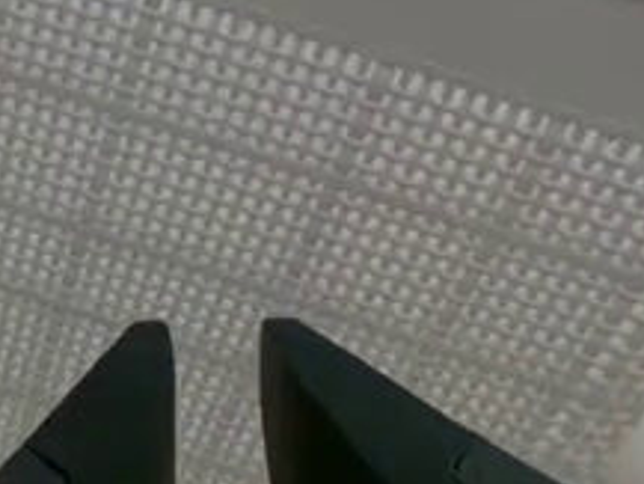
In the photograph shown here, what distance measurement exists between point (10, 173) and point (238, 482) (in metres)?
0.085

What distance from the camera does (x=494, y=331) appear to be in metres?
0.194

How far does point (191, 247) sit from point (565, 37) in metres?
0.075

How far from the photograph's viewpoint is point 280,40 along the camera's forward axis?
0.542 feet

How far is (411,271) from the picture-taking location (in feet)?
0.615

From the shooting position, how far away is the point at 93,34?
0.540 ft

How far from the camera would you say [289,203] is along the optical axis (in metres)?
0.181

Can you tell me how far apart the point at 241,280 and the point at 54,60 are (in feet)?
0.183

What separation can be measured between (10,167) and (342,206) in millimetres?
63

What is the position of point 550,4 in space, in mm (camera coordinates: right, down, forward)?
(35, -38, 162)

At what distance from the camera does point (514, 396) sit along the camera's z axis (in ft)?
0.659

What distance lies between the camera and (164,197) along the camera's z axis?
0.180 metres

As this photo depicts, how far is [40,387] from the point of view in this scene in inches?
8.00

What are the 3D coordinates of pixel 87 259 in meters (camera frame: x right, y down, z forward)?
(-0.047, 0.004, 0.187)

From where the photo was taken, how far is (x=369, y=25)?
0.538 ft

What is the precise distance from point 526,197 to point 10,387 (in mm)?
113

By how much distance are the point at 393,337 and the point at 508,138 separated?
0.149 feet

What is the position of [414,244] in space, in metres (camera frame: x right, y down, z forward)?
(0.016, 0.000, 0.185)
